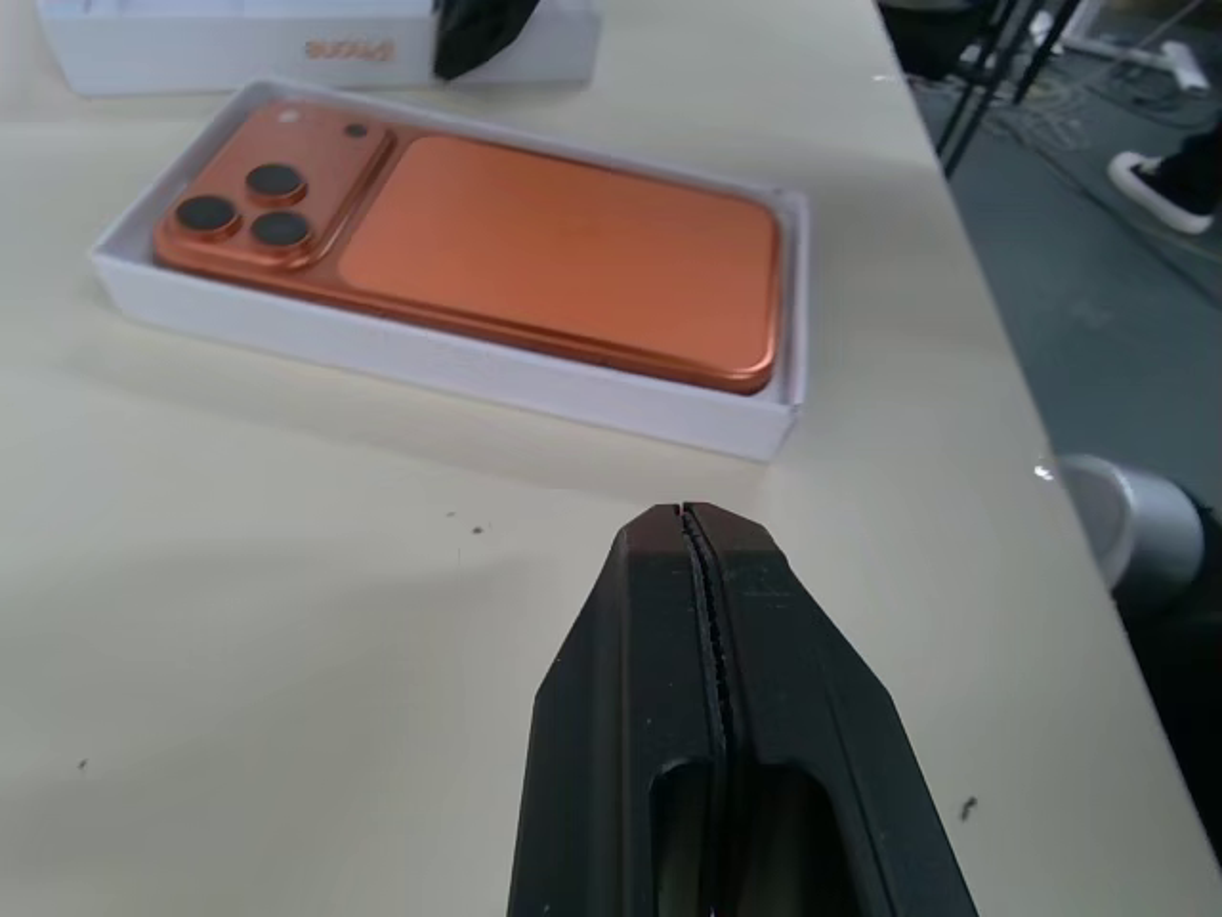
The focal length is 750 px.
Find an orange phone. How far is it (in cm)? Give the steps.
Pixel: (337, 209)
Edge pixels: (198, 177), (780, 305)
Size in the image = sqrt((780 - 198)**2 + (305 - 177)**2) = 596 px
True size ~ 15.1 cm
Depth = focal length * true size / size in the image = 750 * 15.1 / 596 = 19.0 cm
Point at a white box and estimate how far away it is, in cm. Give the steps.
Pixel: (739, 425)
Edge pixels: (151, 187), (806, 331)
Size in the image = sqrt((806 - 151)**2 + (331 - 187)**2) = 671 px
True size ~ 17.4 cm
Depth = focal length * true size / size in the image = 750 * 17.4 / 671 = 19.4 cm
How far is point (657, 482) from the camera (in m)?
0.179
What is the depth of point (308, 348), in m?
0.181
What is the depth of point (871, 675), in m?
0.066
